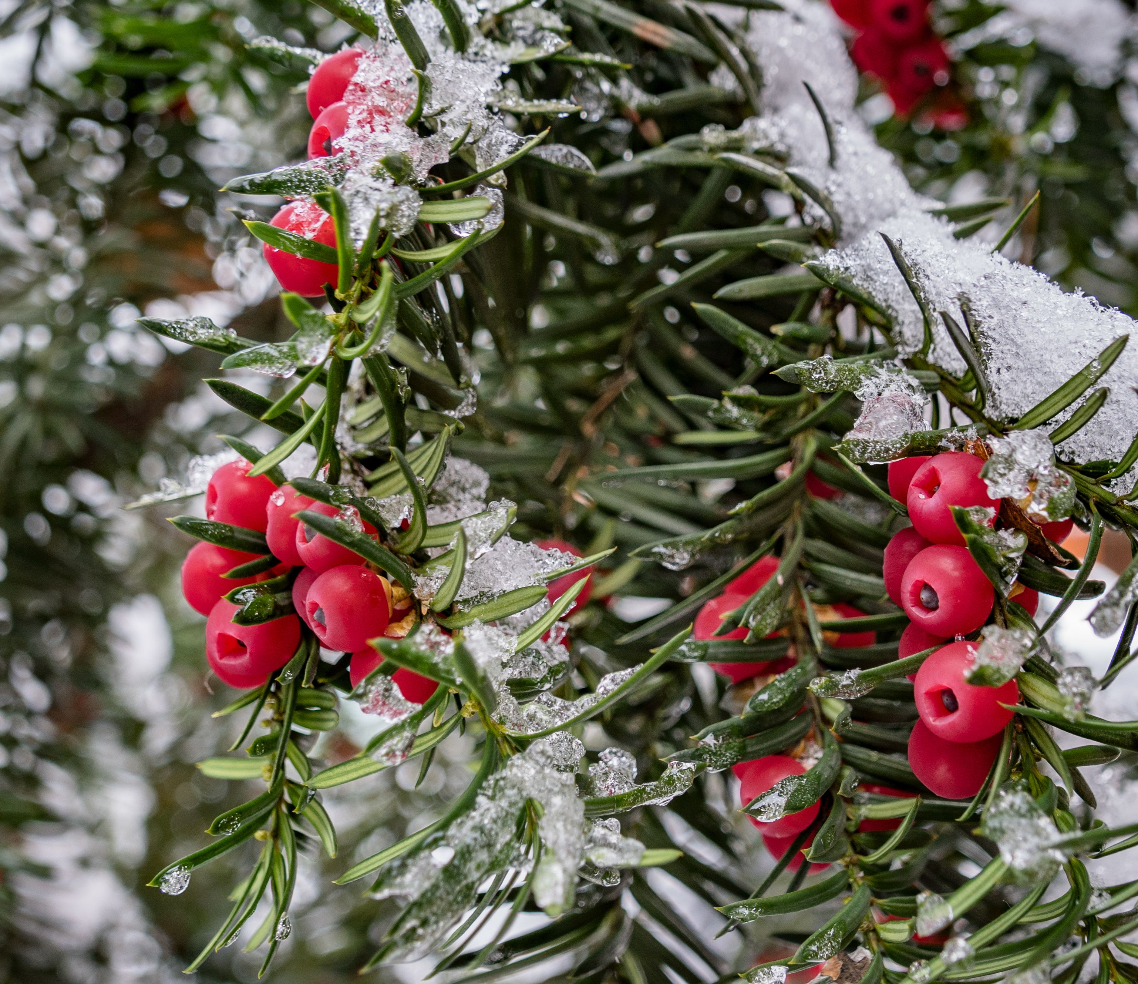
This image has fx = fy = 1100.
Input: Of the two, the point at <504, 28> and the cluster of red berries seen at <948, 615>, which one is farther back?
Output: The point at <504, 28>
Input: What is the Euclidean distance between the point at <537, 778> and the red berry seen at <960, 697>? Spell it out.
Output: Two inches
Input: What depth does the camera see the red berry seen at <960, 697> at? Spell it out.
Output: Four inches
Input: Which is further off, the point at <537, 778> or the point at <879, 782>?
Output: The point at <879, 782>
Input: Measure the point at <504, 28> to the cluster of red berries seen at <948, 615>, straight line. Spell it out.
Output: Four inches
Input: What's the depth of the point at <1027, 284> in this frame? Spell it out.
Output: Five inches
